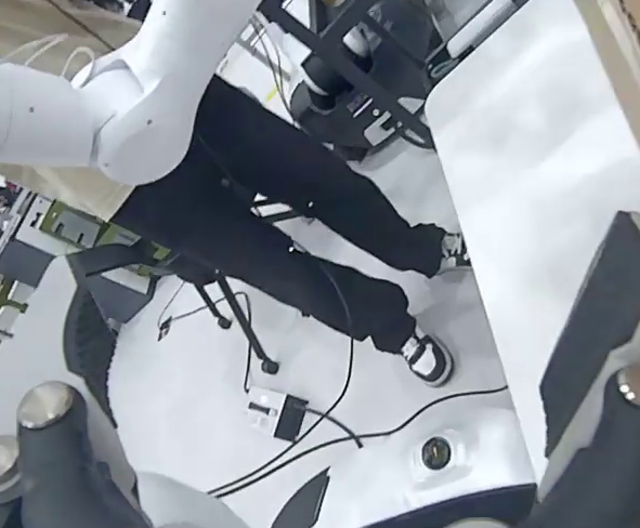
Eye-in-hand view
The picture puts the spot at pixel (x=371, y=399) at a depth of 1497 millimetres.
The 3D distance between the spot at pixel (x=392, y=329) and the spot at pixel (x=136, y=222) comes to 646 millimetres.
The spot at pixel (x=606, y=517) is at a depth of 65 millimetres.
